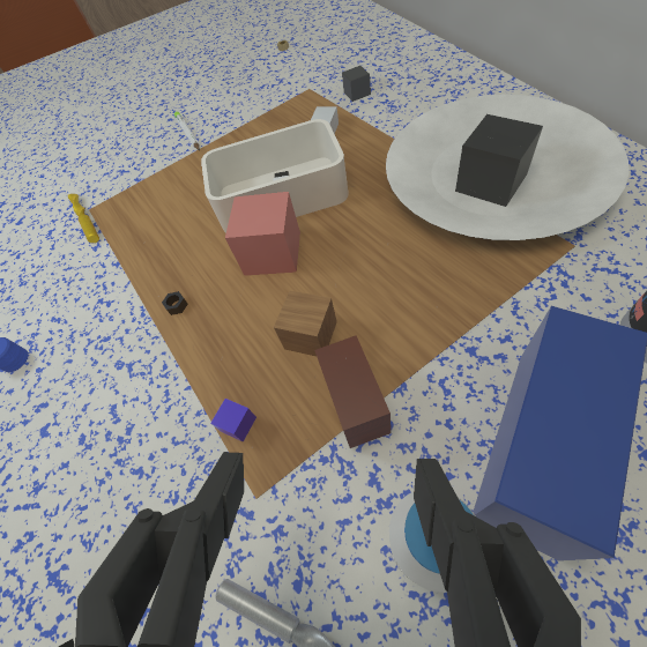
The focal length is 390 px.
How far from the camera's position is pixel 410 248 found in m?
0.38

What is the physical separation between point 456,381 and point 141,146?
0.53 m

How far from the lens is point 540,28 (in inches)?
24.33

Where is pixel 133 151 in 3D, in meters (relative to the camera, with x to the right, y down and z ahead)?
(-0.264, -0.239, 0.546)

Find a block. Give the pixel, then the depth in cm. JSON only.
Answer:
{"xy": [354, 392], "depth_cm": 26.2}

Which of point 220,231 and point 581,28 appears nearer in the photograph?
point 220,231

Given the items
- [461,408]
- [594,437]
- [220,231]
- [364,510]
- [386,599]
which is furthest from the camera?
[220,231]

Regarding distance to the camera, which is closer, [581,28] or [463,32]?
[581,28]

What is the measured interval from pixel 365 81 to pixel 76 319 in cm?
45.1

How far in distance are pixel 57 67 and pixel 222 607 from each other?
938 mm

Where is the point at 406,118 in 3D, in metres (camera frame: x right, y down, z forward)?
(0.103, -0.256, 0.490)

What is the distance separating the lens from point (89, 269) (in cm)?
43.3

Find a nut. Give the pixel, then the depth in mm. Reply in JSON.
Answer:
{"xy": [172, 299], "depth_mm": 384}

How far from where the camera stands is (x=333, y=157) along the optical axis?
436 millimetres

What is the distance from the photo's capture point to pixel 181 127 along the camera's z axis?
1.802 ft

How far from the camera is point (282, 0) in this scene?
2.452ft

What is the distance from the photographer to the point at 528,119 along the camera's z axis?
433 mm

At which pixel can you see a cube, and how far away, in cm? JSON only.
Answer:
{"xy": [233, 419], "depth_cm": 29.0}

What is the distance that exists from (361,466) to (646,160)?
1.354 ft

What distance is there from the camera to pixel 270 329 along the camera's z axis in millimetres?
353
